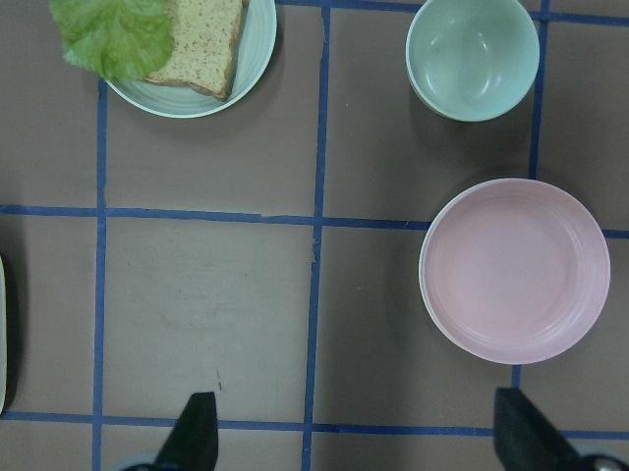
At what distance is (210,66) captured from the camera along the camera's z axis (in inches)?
18.63

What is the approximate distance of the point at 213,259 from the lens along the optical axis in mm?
511

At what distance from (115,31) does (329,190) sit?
0.27 m

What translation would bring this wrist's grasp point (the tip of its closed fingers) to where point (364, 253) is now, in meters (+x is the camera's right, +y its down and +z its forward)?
(0.041, -0.039, 0.356)

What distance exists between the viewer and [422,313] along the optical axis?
1.714 feet

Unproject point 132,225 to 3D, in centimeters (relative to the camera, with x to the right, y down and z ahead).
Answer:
(-20.6, -1.4, 50.7)

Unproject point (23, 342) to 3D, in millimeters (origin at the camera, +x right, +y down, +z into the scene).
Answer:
(-331, 119, 512)

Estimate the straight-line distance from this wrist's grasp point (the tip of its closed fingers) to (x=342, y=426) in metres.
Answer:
0.40

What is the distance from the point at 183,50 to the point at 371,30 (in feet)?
0.67

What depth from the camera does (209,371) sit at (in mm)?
518

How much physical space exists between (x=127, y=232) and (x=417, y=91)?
34.6 centimetres

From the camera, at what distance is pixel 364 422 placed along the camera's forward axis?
0.53 metres

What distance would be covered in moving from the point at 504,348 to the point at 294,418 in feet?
0.82

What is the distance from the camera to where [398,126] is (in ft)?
1.67

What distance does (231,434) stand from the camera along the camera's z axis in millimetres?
523

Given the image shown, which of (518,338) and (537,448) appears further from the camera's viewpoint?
(518,338)

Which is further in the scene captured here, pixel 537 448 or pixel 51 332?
pixel 51 332

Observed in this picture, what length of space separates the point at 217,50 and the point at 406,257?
302 mm

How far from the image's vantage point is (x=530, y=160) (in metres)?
0.52

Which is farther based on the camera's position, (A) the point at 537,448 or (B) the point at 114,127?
(B) the point at 114,127

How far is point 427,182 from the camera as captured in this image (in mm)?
514

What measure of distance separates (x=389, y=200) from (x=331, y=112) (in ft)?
0.39

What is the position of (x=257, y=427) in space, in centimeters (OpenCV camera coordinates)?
(-6.8, 21.9, 52.4)

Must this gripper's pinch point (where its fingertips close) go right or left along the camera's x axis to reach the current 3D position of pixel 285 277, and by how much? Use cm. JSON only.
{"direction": "left", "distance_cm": 4.8}

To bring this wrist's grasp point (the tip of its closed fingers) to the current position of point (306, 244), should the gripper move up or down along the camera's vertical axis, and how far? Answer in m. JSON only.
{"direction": "up", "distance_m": 0.049}
